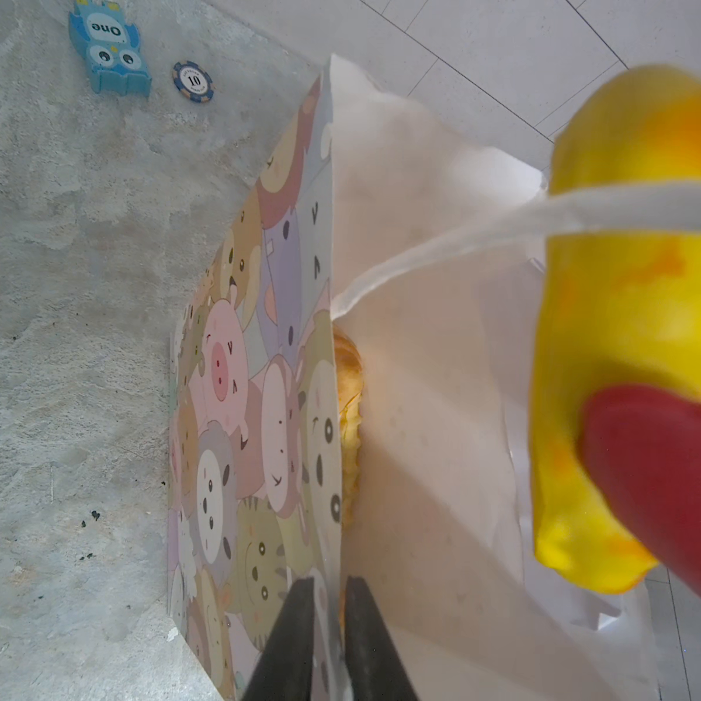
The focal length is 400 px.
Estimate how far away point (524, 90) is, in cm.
58.3
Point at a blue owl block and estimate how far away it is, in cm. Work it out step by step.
Position in the image: (104, 40)
Edge pixels: (81, 56), (139, 39)
Size in pixels = sqrt((139 - 81)^2 + (56 - 39)^2) = 60 px
Actual size: about 5.3 cm
Distance from the camera = focal length * actual size / size in pixels = 400 * 5.3 / 60 = 35.3 cm
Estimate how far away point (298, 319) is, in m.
0.12
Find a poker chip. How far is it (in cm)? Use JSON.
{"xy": [190, 79], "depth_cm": 38.2}
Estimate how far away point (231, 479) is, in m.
0.17
